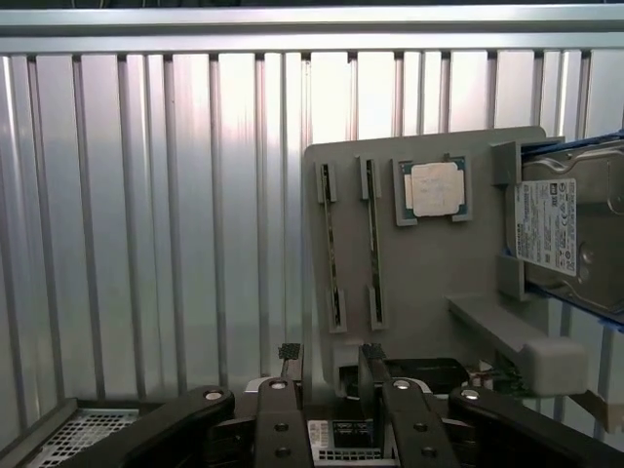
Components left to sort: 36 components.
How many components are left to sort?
There are 36 components left to sort.
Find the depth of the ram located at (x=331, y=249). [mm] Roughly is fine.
In camera coordinates, the ram located at (x=331, y=249) has a depth of 331 mm.
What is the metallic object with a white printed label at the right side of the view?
It is a hard disk drive.
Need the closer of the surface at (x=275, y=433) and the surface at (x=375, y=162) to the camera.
In the comparison between the surface at (x=275, y=433) and the surface at (x=375, y=162), the closer to the camera is the surface at (x=275, y=433).
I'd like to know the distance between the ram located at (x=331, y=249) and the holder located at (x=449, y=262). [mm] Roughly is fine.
The straight-line distance between the ram located at (x=331, y=249) and the holder located at (x=449, y=262) is 105 mm.
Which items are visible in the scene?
Computer components, a grey holder, a ridged metal panel and a black gripper.
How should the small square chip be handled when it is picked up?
Gently, by its edges.
